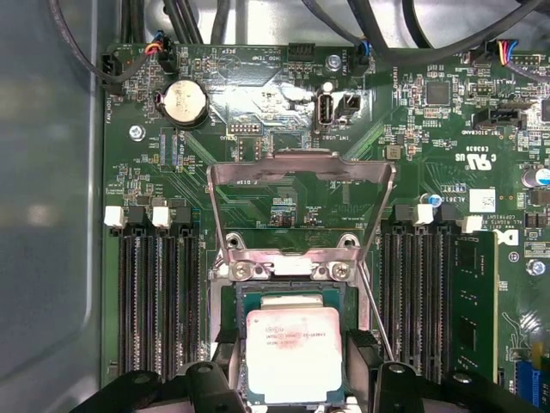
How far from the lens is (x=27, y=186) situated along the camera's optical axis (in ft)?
0.387

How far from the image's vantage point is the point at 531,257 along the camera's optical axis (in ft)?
0.554

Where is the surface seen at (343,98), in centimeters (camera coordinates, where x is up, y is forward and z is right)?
(5.3, 16.0, 3.3)

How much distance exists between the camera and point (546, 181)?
0.161 metres

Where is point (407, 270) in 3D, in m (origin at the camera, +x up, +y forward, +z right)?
(-0.029, 0.165, 0.065)

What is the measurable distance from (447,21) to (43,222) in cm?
21.8

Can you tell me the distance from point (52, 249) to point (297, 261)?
0.103 meters

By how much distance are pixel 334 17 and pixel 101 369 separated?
0.215 m

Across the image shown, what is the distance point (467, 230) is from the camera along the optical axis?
0.149m

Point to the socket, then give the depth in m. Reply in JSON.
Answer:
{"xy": [288, 269], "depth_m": 0.161}

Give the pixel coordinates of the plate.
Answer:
[301, 163]

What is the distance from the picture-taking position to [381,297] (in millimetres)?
166

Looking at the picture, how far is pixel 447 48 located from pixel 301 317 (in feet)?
0.479

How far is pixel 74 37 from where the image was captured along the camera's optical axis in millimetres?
146

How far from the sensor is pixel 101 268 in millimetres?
163

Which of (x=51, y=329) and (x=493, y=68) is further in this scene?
(x=493, y=68)

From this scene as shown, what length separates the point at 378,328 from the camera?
16.6 centimetres

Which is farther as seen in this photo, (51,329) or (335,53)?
(335,53)

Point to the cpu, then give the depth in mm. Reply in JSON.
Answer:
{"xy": [294, 353], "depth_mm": 154}
